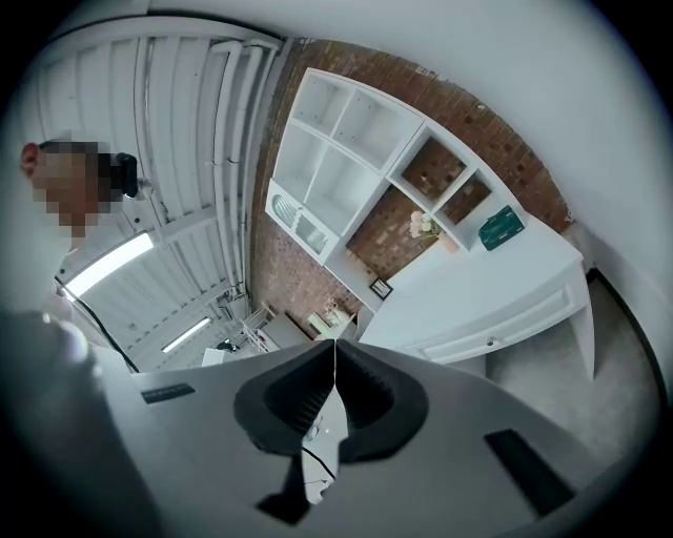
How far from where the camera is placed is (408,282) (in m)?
1.027

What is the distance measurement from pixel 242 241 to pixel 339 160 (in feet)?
6.124

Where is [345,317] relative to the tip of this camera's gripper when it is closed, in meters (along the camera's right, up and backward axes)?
(0.105, -0.536, -1.564)

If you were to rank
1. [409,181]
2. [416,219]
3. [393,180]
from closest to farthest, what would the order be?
[393,180] < [416,219] < [409,181]

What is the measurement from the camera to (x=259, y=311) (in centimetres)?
337.8

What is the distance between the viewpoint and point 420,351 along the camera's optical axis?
0.506 meters

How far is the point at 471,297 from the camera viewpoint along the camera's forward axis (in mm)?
405

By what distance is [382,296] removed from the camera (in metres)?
1.145

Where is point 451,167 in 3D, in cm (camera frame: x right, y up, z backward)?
(60.0, 50.1, -64.7)

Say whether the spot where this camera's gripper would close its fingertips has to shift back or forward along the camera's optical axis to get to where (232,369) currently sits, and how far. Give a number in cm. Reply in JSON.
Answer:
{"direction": "back", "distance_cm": 5.1}

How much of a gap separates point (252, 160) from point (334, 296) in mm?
1712

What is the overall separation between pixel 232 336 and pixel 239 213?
13.046 feet

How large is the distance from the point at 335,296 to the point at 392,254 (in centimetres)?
85.8

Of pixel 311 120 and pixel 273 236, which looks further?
pixel 273 236

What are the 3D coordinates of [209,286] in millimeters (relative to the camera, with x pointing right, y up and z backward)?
(-2565, -461, -2715)

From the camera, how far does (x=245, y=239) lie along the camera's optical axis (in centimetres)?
219.6

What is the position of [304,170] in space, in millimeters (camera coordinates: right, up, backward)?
(-236, 687, -1067)

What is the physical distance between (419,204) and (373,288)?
0.711 meters

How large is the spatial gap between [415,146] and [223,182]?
1754 millimetres

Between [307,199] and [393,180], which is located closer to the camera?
[393,180]

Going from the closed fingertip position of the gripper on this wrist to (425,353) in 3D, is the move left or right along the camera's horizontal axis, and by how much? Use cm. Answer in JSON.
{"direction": "right", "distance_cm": 33.7}

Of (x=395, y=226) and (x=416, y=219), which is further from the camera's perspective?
(x=395, y=226)

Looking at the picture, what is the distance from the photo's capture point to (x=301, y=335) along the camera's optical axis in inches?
105.80

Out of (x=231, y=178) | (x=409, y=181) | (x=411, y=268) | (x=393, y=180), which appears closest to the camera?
(x=393, y=180)

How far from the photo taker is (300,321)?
2661 millimetres

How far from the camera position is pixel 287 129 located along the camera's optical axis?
72.4cm

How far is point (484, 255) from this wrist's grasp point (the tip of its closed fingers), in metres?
0.674
